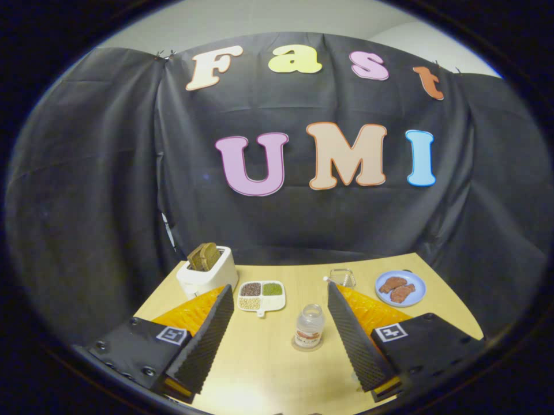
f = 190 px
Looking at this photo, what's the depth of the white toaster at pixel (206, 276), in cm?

43.5 cm

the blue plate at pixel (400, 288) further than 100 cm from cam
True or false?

false

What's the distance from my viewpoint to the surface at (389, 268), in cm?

64.6 cm

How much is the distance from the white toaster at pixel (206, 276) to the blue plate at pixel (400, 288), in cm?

62.5 cm

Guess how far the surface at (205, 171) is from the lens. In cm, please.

75.4 cm

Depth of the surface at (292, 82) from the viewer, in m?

0.616 m

